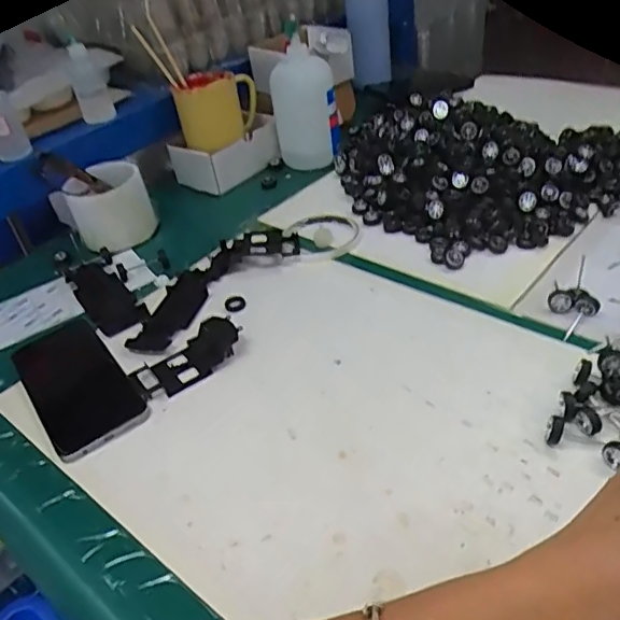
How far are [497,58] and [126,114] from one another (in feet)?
2.95

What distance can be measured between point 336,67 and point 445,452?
59.0 cm

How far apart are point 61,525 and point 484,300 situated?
383 mm

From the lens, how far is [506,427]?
1.414ft

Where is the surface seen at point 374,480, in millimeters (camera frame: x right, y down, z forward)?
(43, 114, 409)

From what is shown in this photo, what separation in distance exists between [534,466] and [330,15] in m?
0.81

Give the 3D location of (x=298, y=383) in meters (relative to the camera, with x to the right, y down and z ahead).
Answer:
(-0.009, 0.058, 0.483)

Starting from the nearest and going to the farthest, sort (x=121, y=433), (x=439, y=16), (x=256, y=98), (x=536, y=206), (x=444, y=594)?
(x=444, y=594)
(x=121, y=433)
(x=536, y=206)
(x=256, y=98)
(x=439, y=16)

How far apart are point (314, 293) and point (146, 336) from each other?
0.527 feet

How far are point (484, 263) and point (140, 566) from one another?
39.6 centimetres

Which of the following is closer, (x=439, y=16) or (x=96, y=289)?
(x=96, y=289)

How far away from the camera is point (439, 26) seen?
117.3 cm

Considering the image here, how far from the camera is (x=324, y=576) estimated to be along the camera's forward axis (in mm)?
361

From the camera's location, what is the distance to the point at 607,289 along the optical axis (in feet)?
1.73

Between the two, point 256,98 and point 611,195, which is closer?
point 611,195

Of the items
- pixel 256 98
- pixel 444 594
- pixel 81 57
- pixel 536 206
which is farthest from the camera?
pixel 256 98

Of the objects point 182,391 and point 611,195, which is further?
point 611,195

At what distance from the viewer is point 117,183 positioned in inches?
27.43

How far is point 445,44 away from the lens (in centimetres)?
120.2

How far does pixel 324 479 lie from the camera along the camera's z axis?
41.7 cm

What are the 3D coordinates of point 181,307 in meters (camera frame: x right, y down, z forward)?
(-0.123, -0.003, 0.582)

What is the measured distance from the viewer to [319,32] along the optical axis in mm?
791

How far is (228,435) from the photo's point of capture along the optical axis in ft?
1.50
